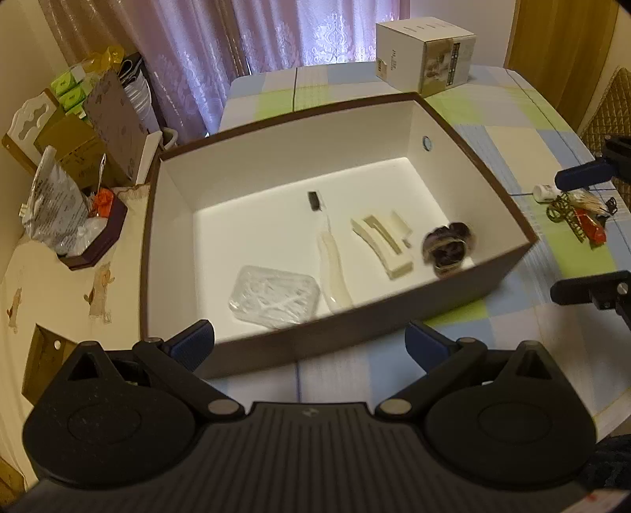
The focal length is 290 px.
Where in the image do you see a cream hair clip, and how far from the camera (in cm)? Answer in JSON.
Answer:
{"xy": [383, 246], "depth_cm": 31.9}

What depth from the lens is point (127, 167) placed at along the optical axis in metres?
0.932

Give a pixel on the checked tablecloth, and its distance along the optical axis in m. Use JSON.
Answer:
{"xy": [509, 130], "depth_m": 0.449}

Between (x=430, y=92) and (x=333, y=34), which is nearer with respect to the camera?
(x=430, y=92)

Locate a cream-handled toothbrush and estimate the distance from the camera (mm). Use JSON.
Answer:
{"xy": [329, 252], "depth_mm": 341}

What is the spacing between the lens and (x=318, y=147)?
0.372 meters

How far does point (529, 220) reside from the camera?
34.5 centimetres

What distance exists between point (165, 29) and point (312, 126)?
1356mm

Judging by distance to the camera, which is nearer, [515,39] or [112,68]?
[515,39]

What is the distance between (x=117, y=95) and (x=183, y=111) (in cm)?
59.9

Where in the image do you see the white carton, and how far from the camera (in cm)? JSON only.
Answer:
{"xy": [423, 52], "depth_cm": 41.7}

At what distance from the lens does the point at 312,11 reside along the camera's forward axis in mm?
1101

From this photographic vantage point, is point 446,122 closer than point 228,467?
No

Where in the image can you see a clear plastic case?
[274, 297]

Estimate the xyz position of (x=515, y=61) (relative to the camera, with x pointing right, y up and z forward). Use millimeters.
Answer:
(593, 551, 559)

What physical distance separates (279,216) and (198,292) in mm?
144

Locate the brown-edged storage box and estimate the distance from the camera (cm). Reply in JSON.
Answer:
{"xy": [299, 138], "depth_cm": 35.3}

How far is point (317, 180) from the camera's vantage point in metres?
0.413

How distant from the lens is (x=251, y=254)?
14.30 inches

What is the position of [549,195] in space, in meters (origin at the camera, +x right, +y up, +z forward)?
(0.369, 0.086, 0.338)

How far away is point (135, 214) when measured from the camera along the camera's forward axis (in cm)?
82.5

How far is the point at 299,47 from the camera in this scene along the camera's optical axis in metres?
1.268

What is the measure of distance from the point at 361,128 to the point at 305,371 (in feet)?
0.994
